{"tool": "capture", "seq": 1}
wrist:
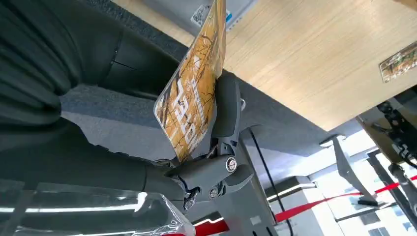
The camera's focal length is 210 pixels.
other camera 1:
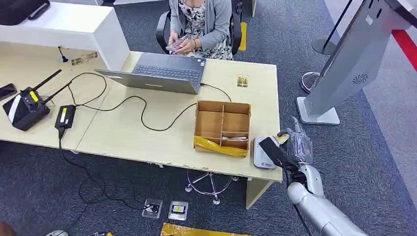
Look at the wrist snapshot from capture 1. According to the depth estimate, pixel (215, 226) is 90.9cm from the camera.
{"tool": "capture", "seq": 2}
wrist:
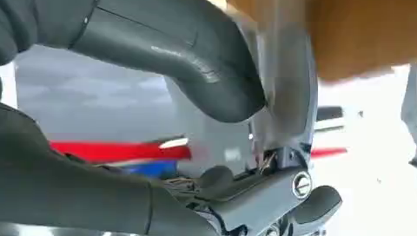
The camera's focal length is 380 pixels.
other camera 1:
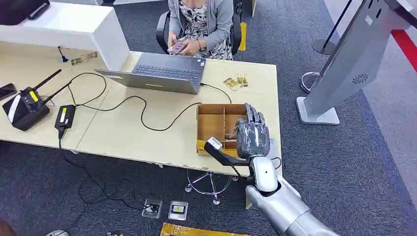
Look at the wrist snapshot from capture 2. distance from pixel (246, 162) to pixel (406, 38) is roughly 103.8cm
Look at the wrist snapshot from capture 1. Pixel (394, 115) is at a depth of 155.5cm.
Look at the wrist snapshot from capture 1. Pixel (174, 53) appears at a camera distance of 115.7cm.
